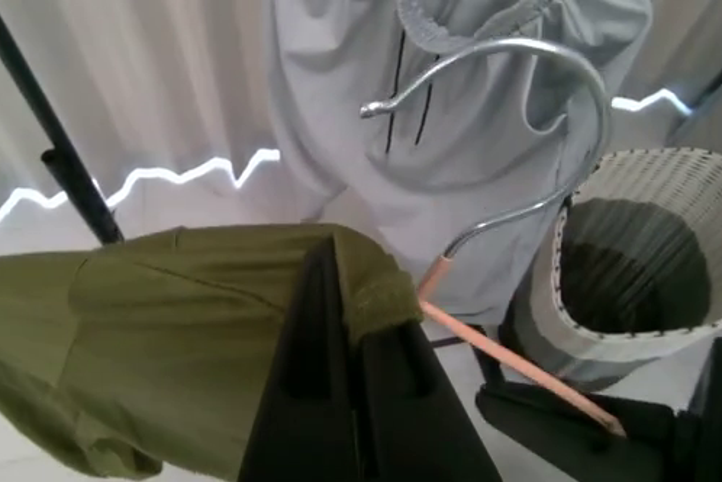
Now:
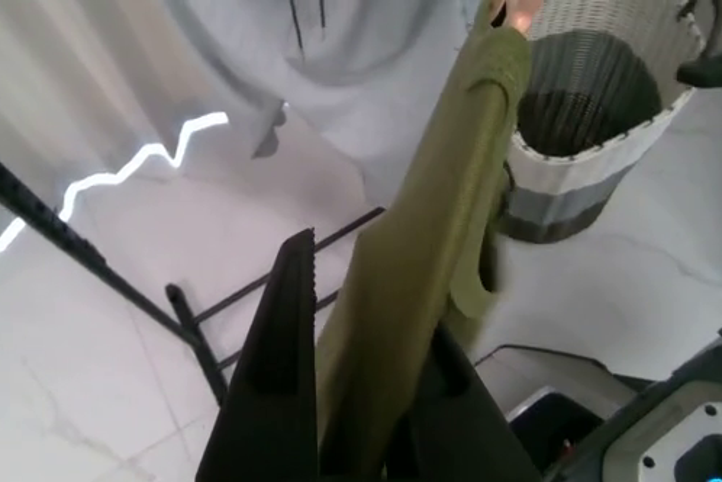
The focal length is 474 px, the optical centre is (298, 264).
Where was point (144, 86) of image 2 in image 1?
[233, 108]
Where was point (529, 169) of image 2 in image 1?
[557, 327]
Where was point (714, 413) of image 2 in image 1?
out of view
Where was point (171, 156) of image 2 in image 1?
[235, 176]
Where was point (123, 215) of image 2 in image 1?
[171, 215]
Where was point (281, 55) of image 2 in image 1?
[364, 150]
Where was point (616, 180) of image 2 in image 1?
[639, 364]
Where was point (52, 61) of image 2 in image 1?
[161, 62]
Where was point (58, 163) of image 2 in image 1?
[133, 149]
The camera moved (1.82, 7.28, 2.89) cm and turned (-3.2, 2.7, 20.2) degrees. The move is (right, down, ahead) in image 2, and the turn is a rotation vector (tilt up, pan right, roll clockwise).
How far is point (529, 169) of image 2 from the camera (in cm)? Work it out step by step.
Match in image 1: (557, 327)
Lens distortion: small
Corrected for the turn = (557, 327) rotated by (3.2, -2.7, -20.2) degrees = (530, 213)
Disparity in y = 213 - 169 = 44 px
Pixels from centre = 213 - 264 = -51 px
Depth = (focal length × move down - pixels from centre × move ahead) / disparity = (474 × 7.28 - (-51) × 2.89) / 44 = (3450.72 - (-147.39)) / 44 = 3598.11 / 44 = 81.8 cm
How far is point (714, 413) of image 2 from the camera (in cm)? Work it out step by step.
Match in image 1: out of view, so can't triangulate
Estimated depth ≈ 33.6 cm
